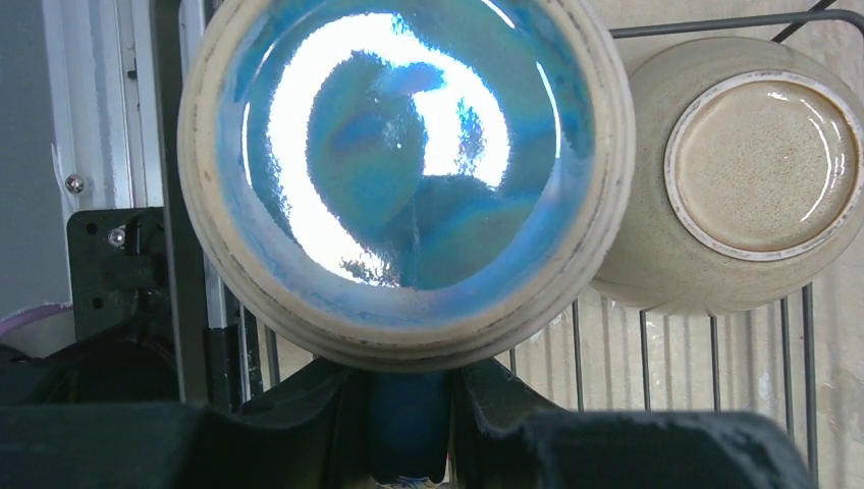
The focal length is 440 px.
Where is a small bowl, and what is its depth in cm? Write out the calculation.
Location: (745, 214)
Opposite edges: (716, 313), (767, 42)
Size in the image = √((767 − 716)² + (313 − 42)²) = 276 px
Real size ≈ 9.4 cm
Depth = focal length × real size ÷ size in the image = 440 × 9.4 ÷ 276 = 15.0 cm
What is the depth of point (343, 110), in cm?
8.8
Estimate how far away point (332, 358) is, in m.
0.087
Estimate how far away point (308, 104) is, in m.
0.088
